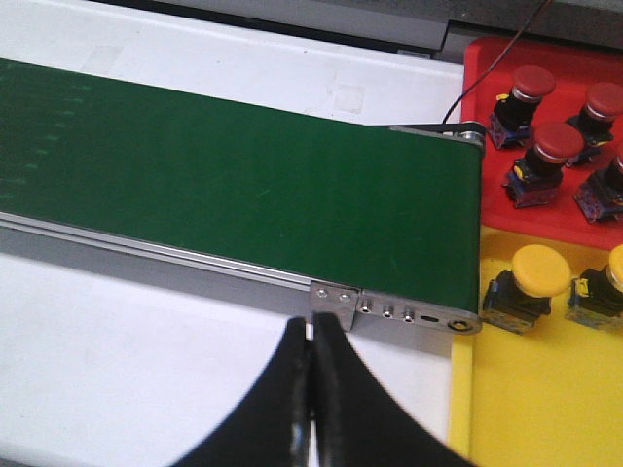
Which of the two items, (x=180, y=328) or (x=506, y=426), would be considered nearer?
(x=506, y=426)

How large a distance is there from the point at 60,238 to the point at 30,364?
0.095 meters

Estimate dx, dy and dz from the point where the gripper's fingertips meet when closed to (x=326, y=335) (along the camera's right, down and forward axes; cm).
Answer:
(0.1, -0.8, -1.7)

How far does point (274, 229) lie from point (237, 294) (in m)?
0.079

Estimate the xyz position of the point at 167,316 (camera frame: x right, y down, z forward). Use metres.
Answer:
(-0.109, 0.073, 0.374)

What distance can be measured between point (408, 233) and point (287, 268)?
89 millimetres

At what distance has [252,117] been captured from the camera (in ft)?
1.302

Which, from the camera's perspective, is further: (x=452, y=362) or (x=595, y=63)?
(x=595, y=63)

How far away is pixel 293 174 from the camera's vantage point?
36.6 cm

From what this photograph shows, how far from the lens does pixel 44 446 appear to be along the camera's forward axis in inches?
12.67

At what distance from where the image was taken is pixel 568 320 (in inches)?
14.89

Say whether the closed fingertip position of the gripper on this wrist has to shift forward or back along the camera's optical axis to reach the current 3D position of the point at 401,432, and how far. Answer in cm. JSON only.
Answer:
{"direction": "back", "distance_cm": 4.9}

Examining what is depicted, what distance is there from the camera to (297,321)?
0.350ft

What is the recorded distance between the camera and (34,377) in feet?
1.136

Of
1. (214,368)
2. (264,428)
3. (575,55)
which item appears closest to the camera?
(264,428)

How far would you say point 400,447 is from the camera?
64 millimetres

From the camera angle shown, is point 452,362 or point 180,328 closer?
point 452,362

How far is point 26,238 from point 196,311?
16.3cm

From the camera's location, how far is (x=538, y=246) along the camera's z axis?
1.072ft

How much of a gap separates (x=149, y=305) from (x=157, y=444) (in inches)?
4.01

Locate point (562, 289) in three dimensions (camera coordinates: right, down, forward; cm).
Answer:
(16.3, 4.3, 31.1)

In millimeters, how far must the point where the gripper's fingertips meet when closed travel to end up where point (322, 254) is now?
213

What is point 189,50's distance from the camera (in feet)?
1.817

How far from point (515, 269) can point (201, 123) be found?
261 millimetres

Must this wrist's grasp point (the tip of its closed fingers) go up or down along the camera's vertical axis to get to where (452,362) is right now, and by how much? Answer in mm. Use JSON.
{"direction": "down", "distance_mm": 67}

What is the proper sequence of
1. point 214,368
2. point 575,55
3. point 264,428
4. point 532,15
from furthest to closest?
1. point 575,55
2. point 532,15
3. point 214,368
4. point 264,428

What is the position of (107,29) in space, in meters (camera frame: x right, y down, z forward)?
(-0.237, -0.227, 0.571)
